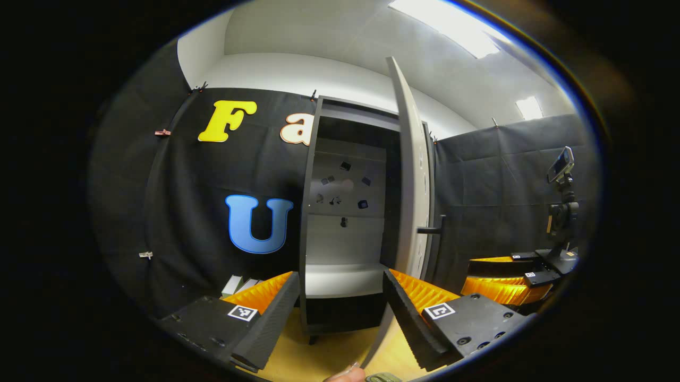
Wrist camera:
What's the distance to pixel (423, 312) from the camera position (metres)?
roughly 0.062 m
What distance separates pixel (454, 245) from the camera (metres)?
roughly 0.963 m
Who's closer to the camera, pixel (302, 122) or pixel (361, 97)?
pixel (302, 122)
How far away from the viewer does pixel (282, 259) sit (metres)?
roughly 0.732 m
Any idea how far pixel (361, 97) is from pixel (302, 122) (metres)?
roughly 0.526 m
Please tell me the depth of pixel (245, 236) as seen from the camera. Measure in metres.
roughly 0.668 m
